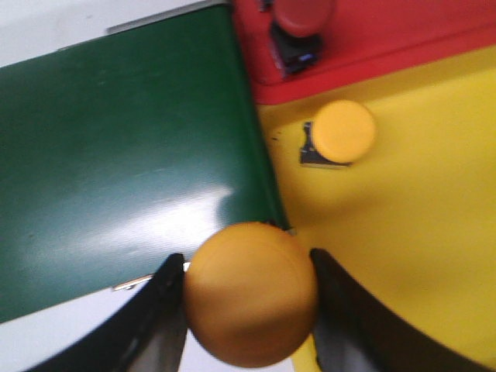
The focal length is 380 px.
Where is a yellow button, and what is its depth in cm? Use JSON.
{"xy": [343, 127], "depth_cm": 22.4}
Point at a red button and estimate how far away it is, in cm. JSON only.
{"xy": [302, 18], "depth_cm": 23.2}
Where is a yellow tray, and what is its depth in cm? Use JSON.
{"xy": [405, 217], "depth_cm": 29.5}
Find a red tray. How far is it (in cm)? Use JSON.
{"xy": [376, 38], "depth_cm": 30.9}
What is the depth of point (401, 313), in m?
0.288
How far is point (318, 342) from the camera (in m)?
0.104
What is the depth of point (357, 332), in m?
0.072
